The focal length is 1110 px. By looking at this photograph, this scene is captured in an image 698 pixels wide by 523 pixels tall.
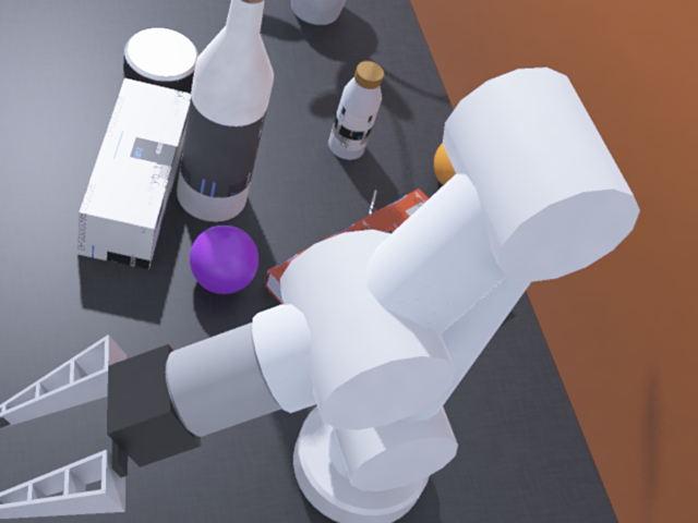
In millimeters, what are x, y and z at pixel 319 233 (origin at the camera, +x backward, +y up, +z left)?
(-1217, 30, 33)

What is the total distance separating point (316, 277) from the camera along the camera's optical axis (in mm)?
759

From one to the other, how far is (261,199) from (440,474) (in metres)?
0.365

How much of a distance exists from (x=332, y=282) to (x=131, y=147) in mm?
463

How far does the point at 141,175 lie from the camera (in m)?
1.122

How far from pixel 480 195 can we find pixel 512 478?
457 mm

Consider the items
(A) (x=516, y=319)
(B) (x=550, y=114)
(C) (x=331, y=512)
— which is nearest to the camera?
(B) (x=550, y=114)

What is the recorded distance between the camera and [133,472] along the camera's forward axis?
100.5cm

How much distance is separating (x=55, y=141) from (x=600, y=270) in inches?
35.57

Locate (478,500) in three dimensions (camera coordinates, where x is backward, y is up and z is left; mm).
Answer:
(-1064, -229, -124)

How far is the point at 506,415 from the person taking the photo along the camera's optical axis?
3.702ft

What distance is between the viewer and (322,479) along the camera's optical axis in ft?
3.288

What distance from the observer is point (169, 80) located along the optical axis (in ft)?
4.141

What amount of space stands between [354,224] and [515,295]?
0.428m

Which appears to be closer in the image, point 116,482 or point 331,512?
point 116,482

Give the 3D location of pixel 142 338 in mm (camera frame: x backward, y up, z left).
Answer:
(-1090, -75, 202)

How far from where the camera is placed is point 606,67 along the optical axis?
1687 millimetres

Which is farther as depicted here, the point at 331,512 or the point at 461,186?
the point at 331,512

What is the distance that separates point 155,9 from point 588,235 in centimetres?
81.9

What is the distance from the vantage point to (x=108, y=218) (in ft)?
3.548

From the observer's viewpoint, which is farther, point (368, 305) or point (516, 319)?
point (516, 319)

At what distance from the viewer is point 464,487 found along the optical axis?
1069 millimetres

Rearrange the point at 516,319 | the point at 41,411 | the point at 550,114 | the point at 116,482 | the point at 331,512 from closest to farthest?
the point at 550,114
the point at 116,482
the point at 41,411
the point at 331,512
the point at 516,319
